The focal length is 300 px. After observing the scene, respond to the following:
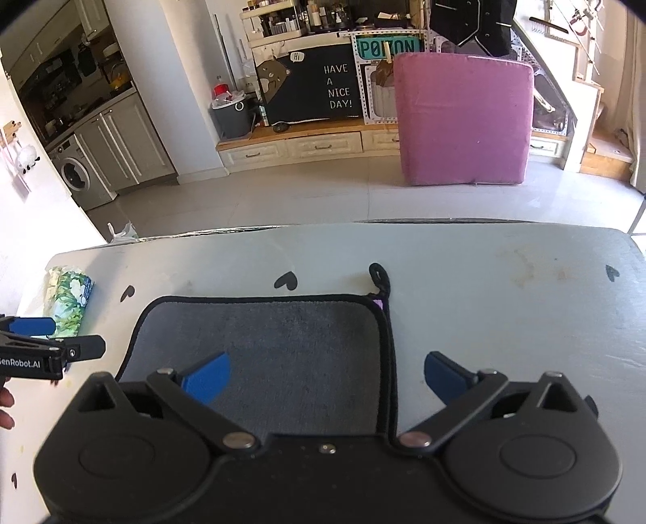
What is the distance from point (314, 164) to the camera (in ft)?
6.045

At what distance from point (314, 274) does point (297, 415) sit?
0.160 m

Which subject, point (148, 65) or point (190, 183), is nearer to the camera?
point (148, 65)

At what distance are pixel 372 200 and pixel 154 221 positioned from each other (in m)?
1.485

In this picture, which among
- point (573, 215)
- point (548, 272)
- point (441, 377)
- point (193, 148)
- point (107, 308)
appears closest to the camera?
point (441, 377)

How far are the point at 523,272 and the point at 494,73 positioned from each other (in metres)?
1.369

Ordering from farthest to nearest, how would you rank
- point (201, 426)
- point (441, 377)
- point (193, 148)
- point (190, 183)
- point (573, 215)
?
1. point (190, 183)
2. point (193, 148)
3. point (573, 215)
4. point (441, 377)
5. point (201, 426)

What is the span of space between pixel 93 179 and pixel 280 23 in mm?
2106

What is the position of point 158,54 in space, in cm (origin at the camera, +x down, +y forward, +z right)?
(-138.0, 122.4, -104.6)

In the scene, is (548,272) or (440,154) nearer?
(548,272)

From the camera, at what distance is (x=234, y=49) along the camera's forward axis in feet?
5.306

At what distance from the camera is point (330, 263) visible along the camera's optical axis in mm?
342

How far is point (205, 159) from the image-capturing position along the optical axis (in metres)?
1.888

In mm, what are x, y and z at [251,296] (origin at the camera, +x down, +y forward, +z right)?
(19, 332, -88)

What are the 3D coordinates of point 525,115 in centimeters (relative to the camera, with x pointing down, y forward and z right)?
(-86.4, 115.4, 102.6)

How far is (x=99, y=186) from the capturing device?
2069mm

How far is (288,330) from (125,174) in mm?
2627

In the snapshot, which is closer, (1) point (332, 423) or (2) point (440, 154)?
(1) point (332, 423)

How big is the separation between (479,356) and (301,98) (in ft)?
5.894

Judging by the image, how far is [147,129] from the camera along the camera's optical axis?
171.0cm

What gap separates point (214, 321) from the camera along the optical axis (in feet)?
1.012

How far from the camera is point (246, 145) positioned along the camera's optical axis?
178.4cm

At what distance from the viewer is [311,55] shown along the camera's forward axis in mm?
1345
